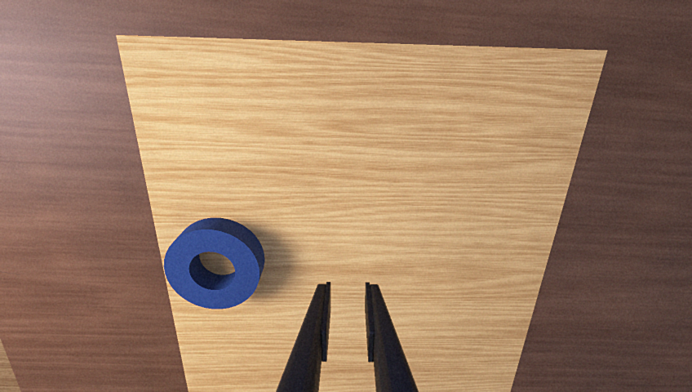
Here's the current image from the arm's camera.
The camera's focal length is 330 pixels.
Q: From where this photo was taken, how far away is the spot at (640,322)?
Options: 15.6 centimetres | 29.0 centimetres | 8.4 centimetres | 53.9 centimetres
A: 29.0 centimetres
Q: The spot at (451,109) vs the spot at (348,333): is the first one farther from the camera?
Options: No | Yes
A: No
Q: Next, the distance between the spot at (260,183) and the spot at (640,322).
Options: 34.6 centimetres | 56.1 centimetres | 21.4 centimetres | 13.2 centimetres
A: 34.6 centimetres
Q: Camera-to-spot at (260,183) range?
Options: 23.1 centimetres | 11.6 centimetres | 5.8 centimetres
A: 23.1 centimetres
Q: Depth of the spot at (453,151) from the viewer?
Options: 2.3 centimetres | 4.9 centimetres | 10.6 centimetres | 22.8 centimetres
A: 22.8 centimetres
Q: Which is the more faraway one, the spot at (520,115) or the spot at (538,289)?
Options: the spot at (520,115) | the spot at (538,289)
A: the spot at (538,289)
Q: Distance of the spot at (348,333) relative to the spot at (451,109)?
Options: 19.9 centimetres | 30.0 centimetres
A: 19.9 centimetres
